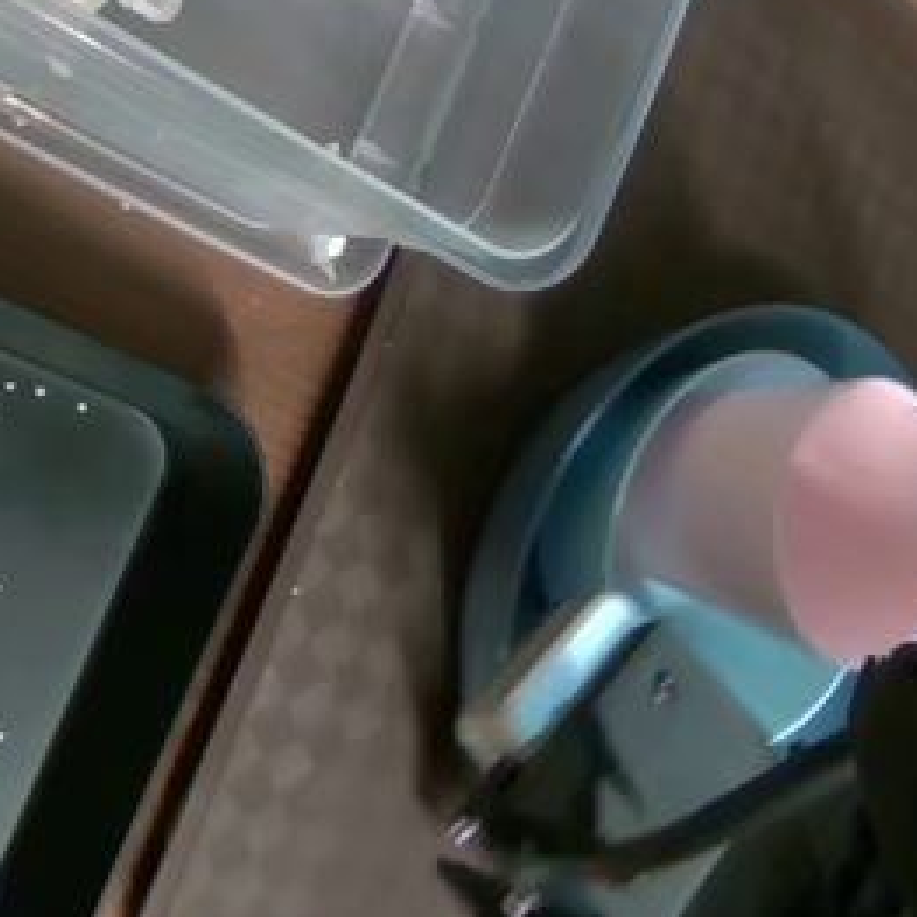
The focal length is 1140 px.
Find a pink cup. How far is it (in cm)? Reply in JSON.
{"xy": [789, 491], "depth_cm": 28.0}
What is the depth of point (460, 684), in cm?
34.8
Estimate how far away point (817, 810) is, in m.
0.241
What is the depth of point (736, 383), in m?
0.322
